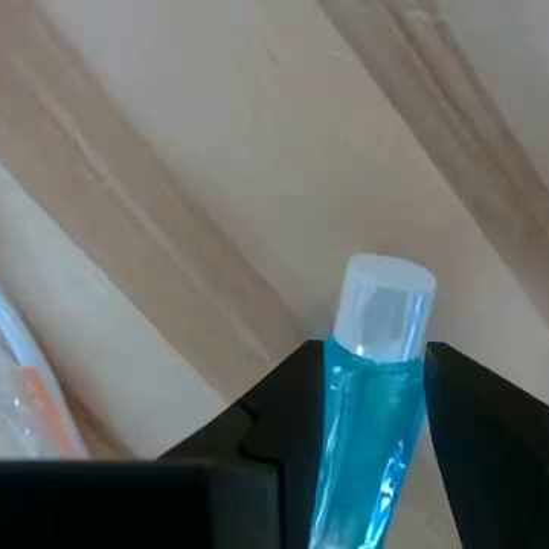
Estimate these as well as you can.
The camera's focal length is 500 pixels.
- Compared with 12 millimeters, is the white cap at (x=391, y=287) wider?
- Yes.
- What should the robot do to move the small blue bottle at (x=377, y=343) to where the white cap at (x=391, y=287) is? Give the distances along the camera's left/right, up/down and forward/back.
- Right: 3 millimeters / up: 14 millimeters / back: 2 millimeters.
